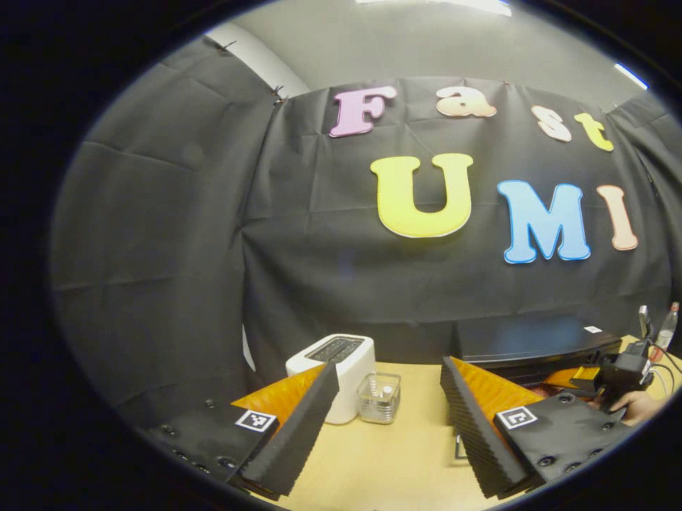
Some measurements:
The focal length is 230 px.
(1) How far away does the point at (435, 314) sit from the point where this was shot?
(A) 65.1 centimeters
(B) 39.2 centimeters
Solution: A
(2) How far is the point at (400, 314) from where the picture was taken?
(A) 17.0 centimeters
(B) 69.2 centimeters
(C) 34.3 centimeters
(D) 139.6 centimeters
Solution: B
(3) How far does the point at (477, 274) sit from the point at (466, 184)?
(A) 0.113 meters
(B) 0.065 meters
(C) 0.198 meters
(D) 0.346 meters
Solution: D
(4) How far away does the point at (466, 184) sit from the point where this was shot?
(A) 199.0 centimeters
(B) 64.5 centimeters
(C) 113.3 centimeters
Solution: B
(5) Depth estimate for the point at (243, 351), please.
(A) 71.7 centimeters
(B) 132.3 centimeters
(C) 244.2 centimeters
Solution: A
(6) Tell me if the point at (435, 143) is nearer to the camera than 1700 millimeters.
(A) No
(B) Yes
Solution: B
